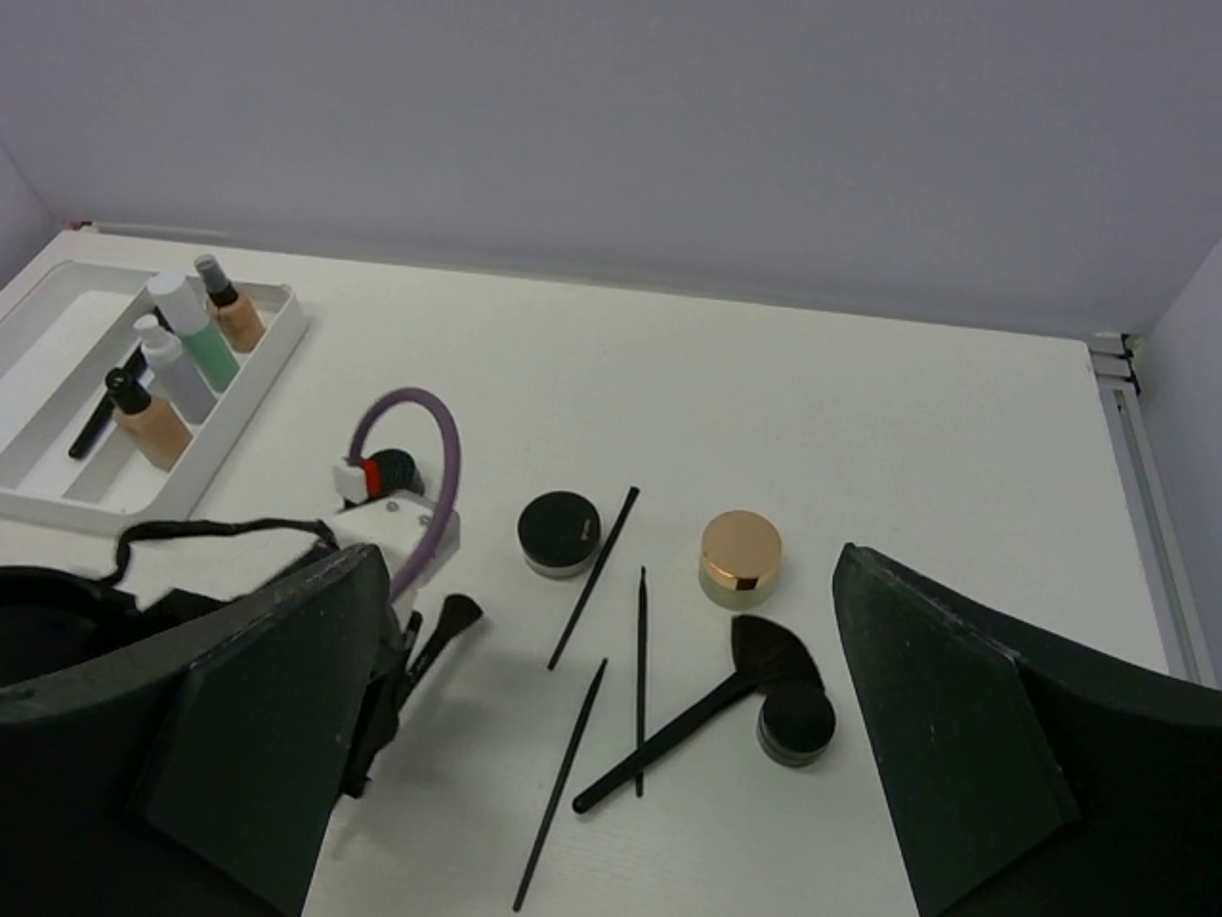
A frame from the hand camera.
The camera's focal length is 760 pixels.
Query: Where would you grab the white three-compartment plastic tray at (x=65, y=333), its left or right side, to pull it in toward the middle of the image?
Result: Right.
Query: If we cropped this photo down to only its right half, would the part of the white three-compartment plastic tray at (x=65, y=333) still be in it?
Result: No.
